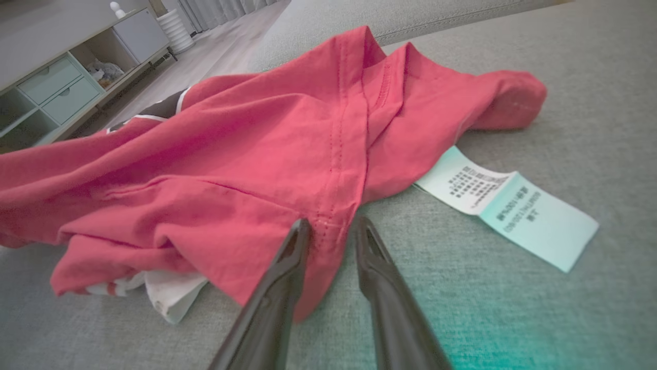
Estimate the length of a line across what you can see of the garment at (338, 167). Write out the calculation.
Actual span ≈ 23.6 cm
Opposite edges: (52, 273), (545, 91)
Apparent span = sqrt((545 - 52)^2 + (273 - 91)^2) = 526 px
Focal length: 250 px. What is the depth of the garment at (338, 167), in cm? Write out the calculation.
Distance from the camera = focal length * actual span / apparent span = 250 * 23.6 / 526 = 11.2 cm
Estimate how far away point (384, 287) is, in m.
0.069
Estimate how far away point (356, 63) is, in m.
0.167
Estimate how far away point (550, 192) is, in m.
0.099
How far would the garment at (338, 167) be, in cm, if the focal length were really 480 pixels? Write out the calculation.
Distance from the camera = focal length * actual span / apparent span = 480 * 23.6 / 526 = 21.5 cm
